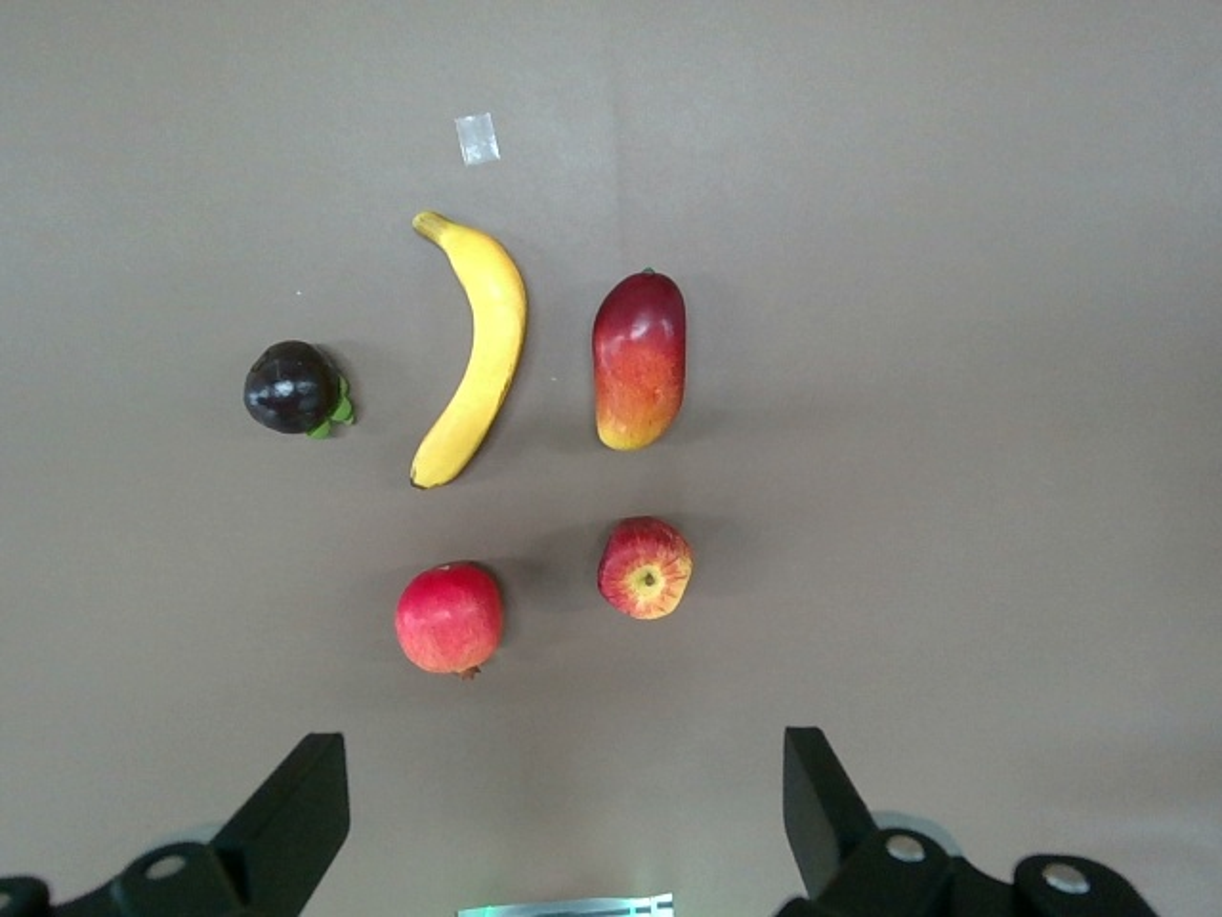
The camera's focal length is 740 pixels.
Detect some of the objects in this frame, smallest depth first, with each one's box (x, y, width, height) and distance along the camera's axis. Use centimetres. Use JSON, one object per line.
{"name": "red apple", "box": [592, 269, 93, 182], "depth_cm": 47.6}
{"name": "yellow banana", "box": [411, 212, 116, 277], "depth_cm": 49.0}
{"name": "clear tape piece", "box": [454, 113, 46, 53], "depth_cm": 49.0}
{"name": "red apple", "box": [395, 562, 109, 116], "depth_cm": 51.7}
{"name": "red apple", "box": [598, 516, 95, 103], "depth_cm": 51.8}

